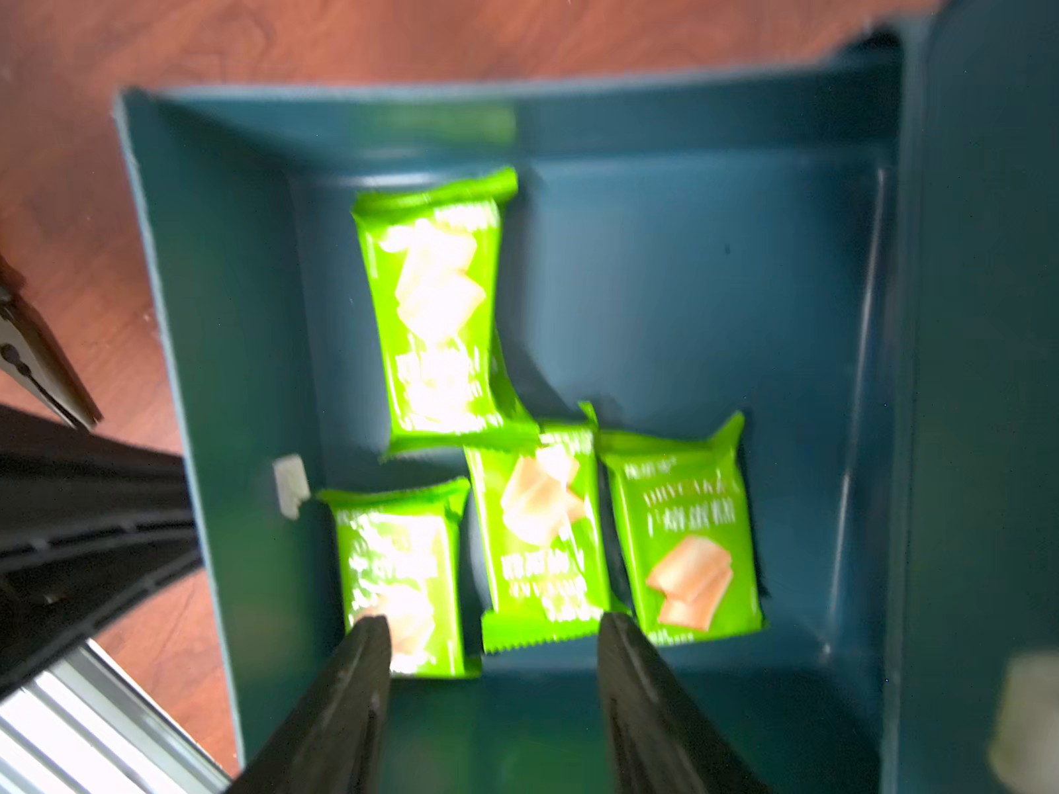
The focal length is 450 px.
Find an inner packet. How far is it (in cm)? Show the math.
Location: (401, 527)
Opposite edges: (393, 492), (410, 675)
Apparent span = √((410 − 393)² + (675 − 492)²) = 184 px
Actual span ≈ 7.0 cm
Distance from the camera = focal length × actual span / apparent span = 450 × 7.0 / 184 = 17.1 cm
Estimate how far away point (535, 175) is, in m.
0.17
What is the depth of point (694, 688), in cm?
19.4
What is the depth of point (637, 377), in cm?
18.6
